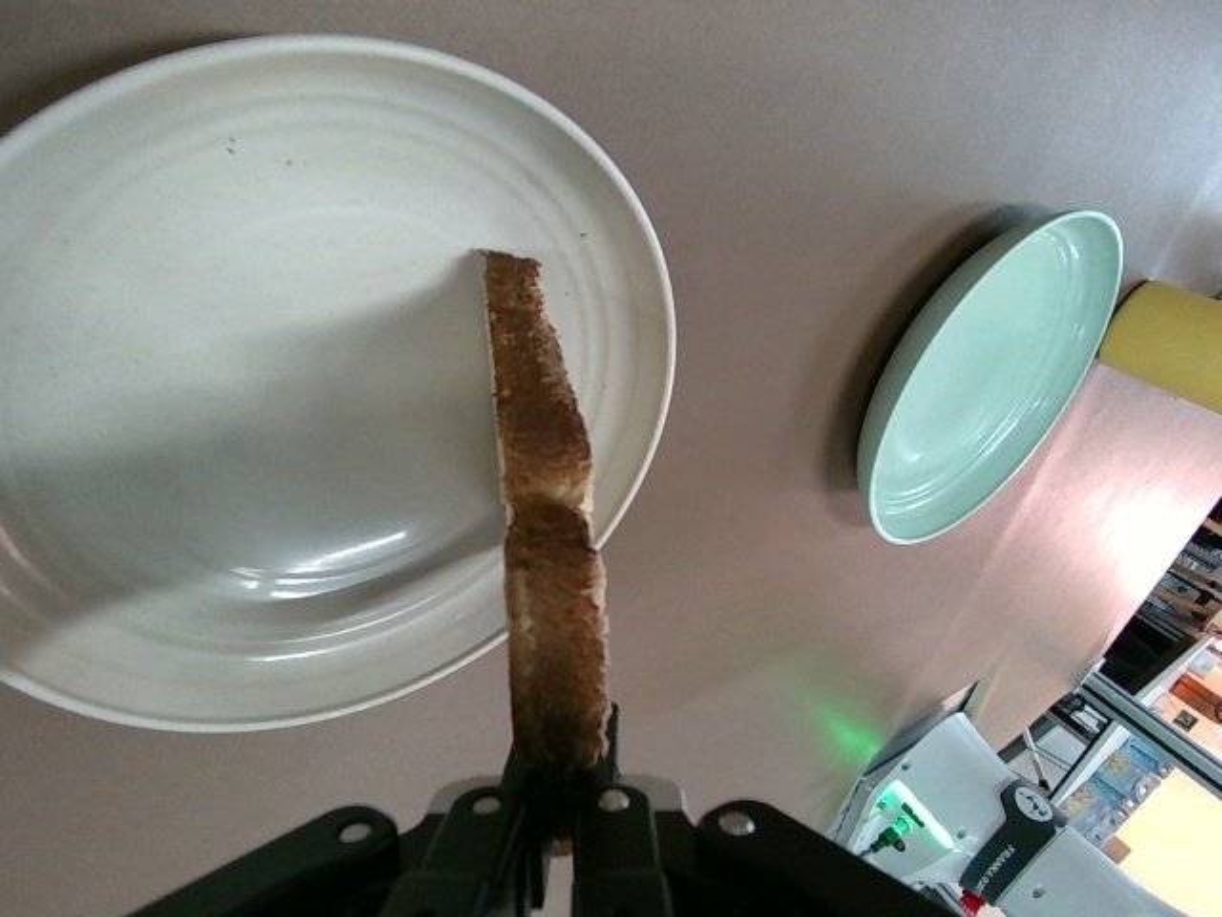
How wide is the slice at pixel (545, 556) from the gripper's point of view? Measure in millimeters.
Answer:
Roughly 15 mm.
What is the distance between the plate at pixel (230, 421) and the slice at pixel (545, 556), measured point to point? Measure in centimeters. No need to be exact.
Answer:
Roughly 11 cm.
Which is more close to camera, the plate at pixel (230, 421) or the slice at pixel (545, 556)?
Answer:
The slice.
